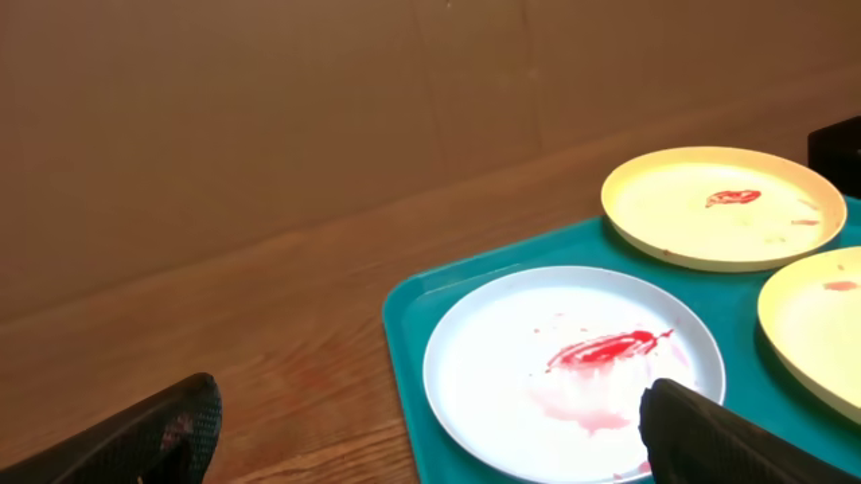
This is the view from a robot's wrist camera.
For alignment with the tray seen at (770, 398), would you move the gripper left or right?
The answer is right.
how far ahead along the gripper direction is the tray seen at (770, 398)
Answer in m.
I'd say 0.118 m.
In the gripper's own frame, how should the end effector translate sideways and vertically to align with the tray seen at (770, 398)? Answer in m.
Go 0.200 m right and 0.120 m down.
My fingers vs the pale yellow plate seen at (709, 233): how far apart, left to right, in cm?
About 24.8 cm right, I think.
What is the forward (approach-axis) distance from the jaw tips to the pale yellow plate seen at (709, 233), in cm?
Approximately 28.1 cm.
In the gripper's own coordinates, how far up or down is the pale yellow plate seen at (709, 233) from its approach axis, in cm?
It's 8.9 cm down.
